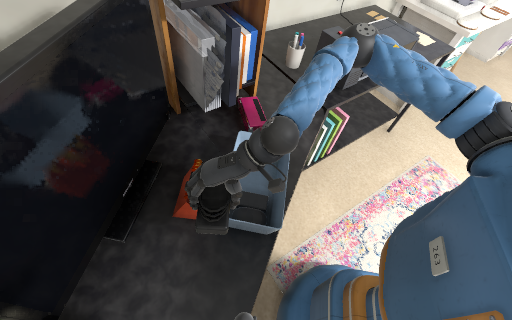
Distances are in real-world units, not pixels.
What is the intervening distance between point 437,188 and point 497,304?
1784 mm

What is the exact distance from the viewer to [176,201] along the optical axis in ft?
2.450

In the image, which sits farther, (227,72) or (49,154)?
(227,72)

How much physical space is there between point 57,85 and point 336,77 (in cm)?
49.1

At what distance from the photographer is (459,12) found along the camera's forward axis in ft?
5.756

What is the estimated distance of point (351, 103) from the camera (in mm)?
2026

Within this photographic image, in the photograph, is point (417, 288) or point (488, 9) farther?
point (488, 9)

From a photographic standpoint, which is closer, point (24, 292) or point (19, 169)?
point (19, 169)

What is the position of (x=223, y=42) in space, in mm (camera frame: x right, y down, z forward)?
(-82, -297, 646)

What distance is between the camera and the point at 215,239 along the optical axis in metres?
0.694

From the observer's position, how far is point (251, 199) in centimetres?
74.1

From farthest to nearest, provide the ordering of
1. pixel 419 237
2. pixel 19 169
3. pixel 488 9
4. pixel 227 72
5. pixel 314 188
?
pixel 488 9, pixel 314 188, pixel 227 72, pixel 419 237, pixel 19 169

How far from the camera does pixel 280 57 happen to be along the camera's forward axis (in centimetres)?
127.5

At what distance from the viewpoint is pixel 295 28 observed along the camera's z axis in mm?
1478

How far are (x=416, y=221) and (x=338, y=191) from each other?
1.145 metres

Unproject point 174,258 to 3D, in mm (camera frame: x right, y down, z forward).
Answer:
(-208, 252, 652)

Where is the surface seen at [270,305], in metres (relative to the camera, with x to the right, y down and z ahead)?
(0.072, 0.724, 1.271)

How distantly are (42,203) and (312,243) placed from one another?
1327 millimetres

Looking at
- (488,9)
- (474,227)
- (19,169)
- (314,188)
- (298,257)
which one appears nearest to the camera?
(19,169)

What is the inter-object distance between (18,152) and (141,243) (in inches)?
15.07

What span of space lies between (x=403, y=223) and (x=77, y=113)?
76.2cm

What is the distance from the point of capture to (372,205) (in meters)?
1.685

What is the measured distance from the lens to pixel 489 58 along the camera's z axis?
3052mm
